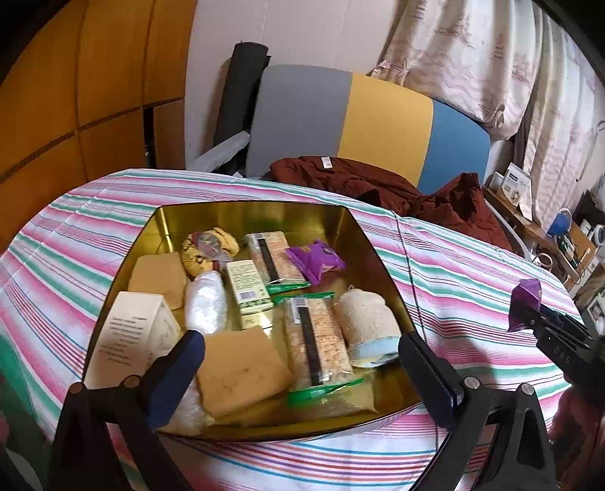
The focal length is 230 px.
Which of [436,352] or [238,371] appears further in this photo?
[436,352]

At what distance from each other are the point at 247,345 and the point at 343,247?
0.214m

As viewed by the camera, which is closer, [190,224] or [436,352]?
[436,352]

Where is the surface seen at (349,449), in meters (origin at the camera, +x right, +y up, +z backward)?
(0.041, -0.152, -0.142)

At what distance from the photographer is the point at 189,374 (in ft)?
0.275

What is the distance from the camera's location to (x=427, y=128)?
2.514ft

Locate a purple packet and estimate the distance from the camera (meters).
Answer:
[316, 258], 0.272 meters

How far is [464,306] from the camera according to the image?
11.16 inches

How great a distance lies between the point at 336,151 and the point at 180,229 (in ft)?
2.527

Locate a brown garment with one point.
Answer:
(378, 184)

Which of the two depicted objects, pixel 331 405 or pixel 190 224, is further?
pixel 190 224

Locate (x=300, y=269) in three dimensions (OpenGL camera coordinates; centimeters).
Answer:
(0.1, -0.6, -27.3)

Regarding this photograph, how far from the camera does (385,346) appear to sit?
17.6cm

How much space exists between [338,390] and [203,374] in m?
0.107

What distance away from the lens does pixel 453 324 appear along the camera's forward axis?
26.0cm

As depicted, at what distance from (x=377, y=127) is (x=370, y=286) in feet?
2.722

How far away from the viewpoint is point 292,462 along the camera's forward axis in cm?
13.0

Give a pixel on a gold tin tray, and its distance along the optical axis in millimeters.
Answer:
(360, 236), 289 millimeters

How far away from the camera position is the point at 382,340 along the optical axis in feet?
0.583

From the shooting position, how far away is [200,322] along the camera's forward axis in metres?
0.181
